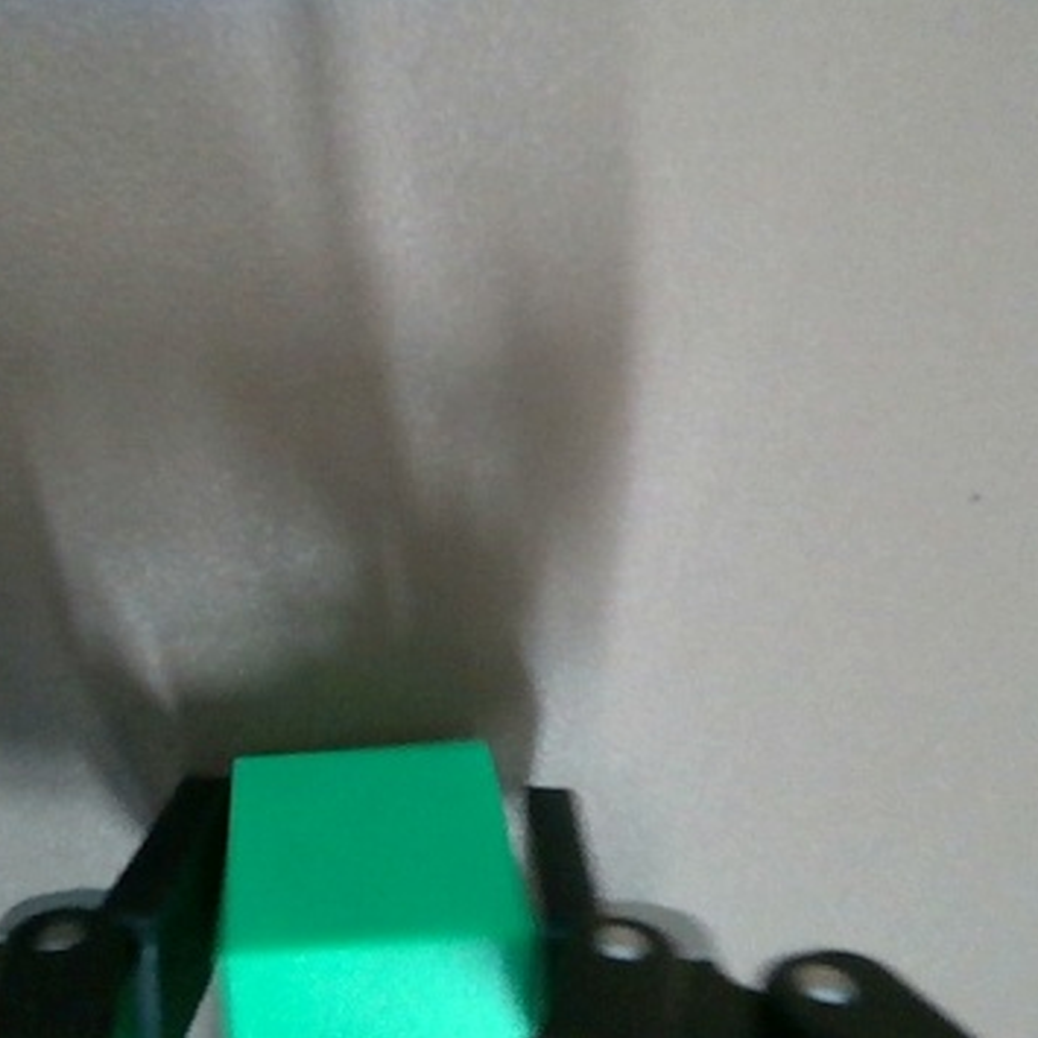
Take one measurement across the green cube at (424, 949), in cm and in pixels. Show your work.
Real span ≈ 3.4 cm
Edge pixels: (216, 965), (537, 941)
Apparent span = √((537 - 216)² + (965 - 941)²) = 322 px
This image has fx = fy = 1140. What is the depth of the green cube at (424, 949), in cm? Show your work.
Depth = focal length × real span / apparent span = 1140 × 3.4 / 322 = 12.0 cm
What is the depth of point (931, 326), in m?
0.156
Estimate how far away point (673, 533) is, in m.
0.162
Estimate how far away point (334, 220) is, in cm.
13.5
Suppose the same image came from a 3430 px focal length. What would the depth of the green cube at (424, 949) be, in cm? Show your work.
Depth = focal length × real span / apparent span = 3430 × 3.4 / 322 = 36.2 cm
